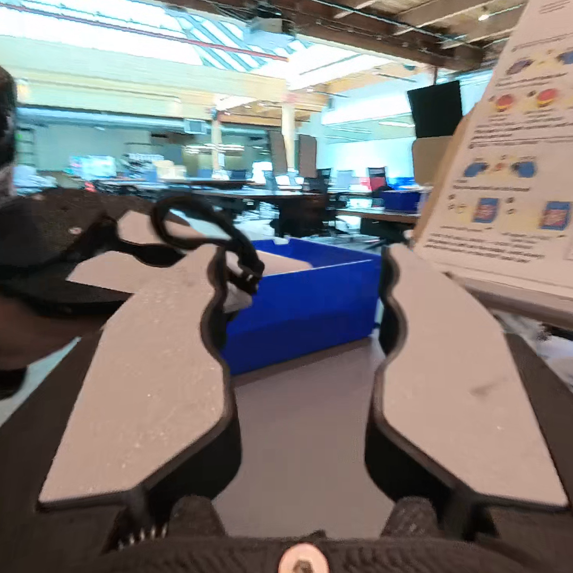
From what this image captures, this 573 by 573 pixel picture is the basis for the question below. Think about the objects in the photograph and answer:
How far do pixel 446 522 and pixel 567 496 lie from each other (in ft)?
0.06

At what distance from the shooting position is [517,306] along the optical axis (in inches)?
13.98

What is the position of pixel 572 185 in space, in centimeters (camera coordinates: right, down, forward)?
(24.8, -8.8, 35.7)

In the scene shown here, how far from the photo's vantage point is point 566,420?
0.07m

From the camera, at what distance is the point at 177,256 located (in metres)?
0.25

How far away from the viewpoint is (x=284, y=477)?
29.1 cm

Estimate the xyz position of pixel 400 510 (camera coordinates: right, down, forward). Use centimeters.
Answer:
(1.6, 3.1, 6.0)

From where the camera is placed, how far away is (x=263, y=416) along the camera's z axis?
0.36 meters

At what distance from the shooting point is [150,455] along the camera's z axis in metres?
0.07

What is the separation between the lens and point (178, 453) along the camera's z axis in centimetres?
6.9

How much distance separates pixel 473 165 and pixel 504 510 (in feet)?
1.45

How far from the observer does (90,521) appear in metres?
0.06

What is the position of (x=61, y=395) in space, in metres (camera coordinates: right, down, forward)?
(-0.040, 0.019, 0.079)

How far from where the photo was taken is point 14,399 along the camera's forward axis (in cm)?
38.8
